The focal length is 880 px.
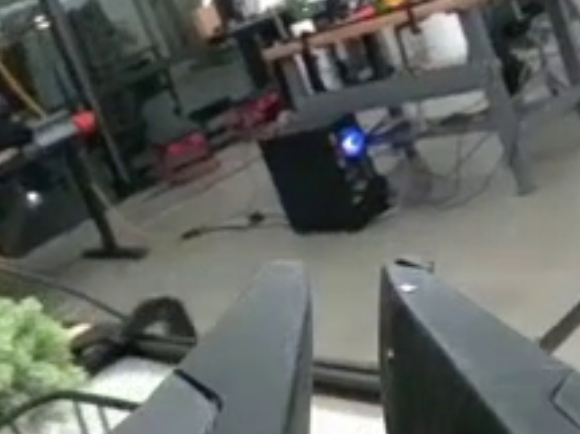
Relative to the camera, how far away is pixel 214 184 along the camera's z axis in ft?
17.97

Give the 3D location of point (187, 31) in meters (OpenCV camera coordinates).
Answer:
(-0.644, -1.171, 5.425)

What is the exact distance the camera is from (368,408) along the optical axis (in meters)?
0.57

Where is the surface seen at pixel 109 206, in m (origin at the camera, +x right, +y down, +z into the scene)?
(-1.091, -0.072, 5.279)

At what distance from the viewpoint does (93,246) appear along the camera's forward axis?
5001mm

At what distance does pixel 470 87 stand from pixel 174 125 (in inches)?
94.50

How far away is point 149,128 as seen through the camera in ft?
17.43

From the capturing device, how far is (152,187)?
536.1 cm

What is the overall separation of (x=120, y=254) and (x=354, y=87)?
1.69m

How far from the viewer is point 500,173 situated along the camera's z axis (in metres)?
3.80

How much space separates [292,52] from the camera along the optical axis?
12.490 ft

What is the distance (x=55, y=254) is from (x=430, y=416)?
5046mm

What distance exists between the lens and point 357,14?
3.73 metres

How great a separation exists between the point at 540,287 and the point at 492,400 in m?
2.70

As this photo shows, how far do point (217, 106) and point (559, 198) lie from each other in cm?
275.2

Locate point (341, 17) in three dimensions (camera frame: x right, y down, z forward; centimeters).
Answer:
(22.7, -89.3, 386.3)

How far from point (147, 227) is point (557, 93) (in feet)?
8.21

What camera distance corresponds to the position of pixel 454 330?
8.5cm
